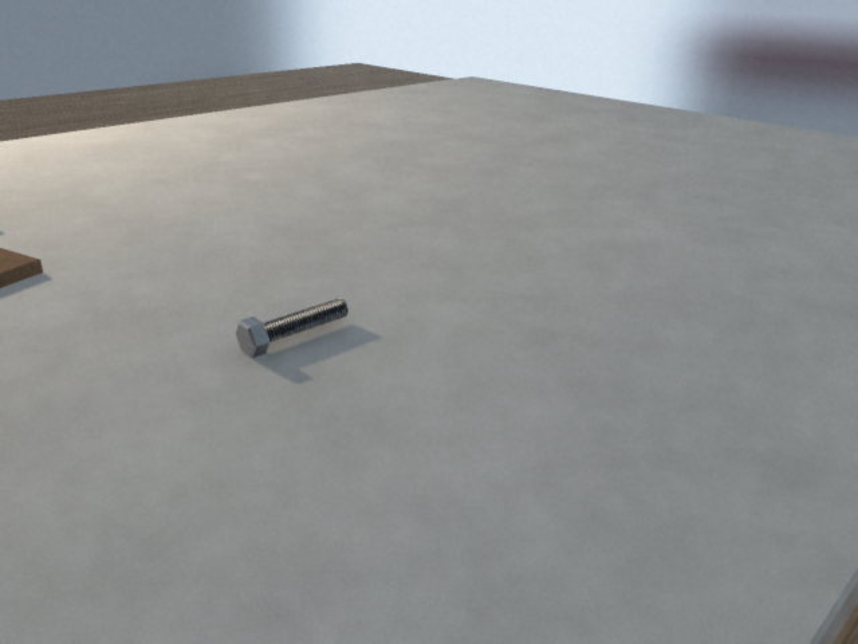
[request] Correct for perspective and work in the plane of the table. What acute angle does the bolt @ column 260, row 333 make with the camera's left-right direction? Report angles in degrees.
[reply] 42
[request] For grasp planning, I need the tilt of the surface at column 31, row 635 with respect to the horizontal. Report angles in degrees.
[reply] 0
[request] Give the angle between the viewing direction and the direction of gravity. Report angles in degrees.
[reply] 64
